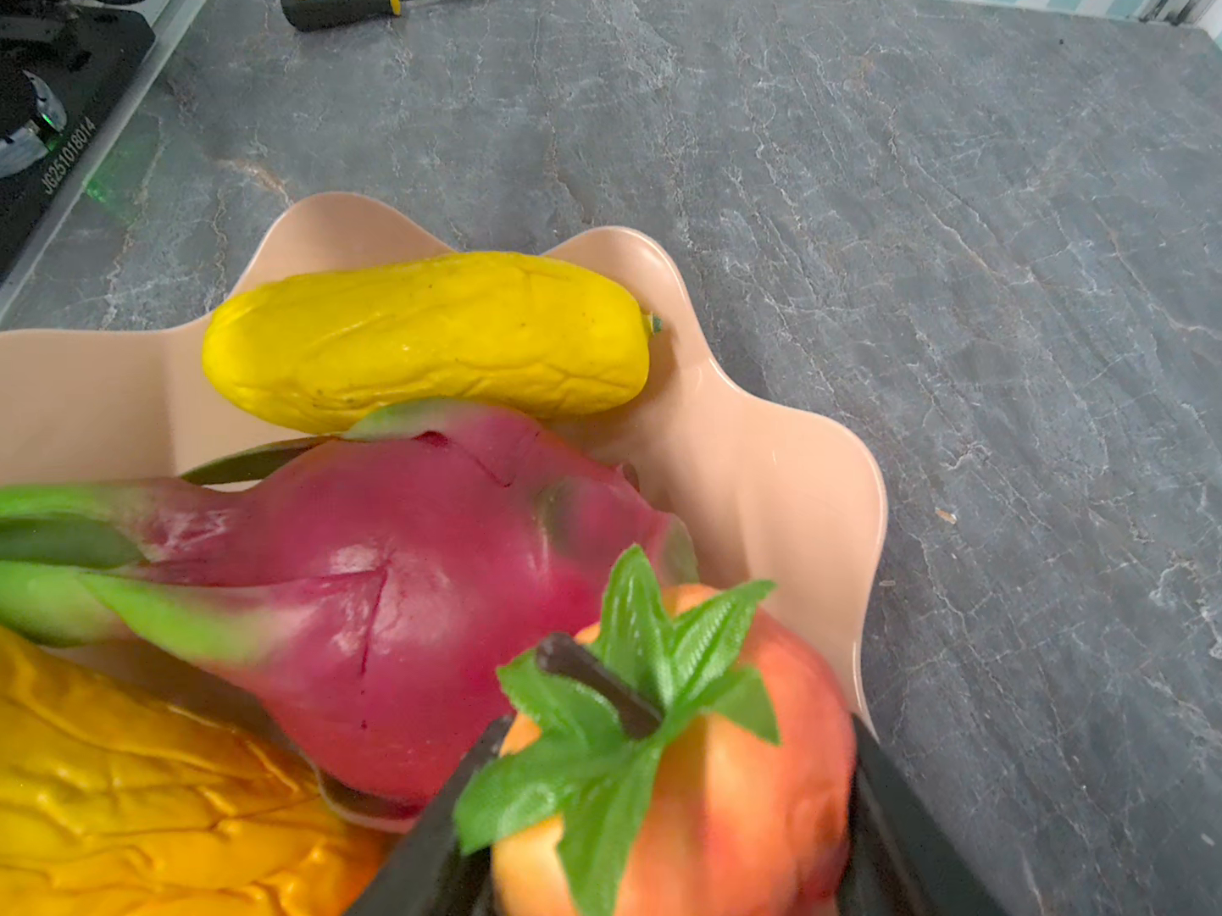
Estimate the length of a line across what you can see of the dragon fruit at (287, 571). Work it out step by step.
Real size ~ 8.1 cm
Edges: (261, 447), (330, 775)
Apparent size = sqrt((330 - 261)**2 + (775 - 447)**2) = 335 px
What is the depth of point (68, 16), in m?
0.288
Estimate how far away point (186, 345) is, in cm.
17.0
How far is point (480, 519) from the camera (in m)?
0.112
